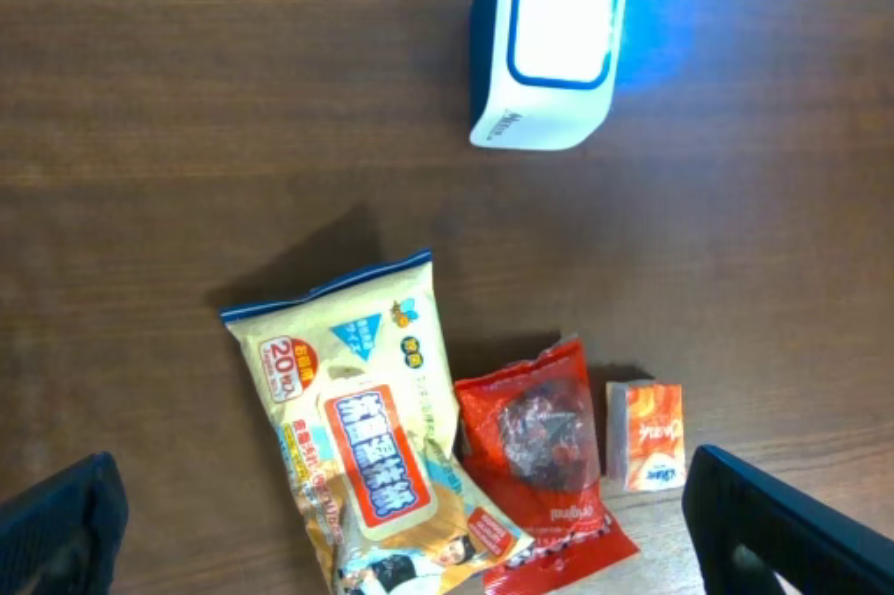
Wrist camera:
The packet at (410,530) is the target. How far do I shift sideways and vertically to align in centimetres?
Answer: Right 0.1 centimetres, down 21.2 centimetres.
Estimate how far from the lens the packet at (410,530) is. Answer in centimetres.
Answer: 34.0 centimetres.
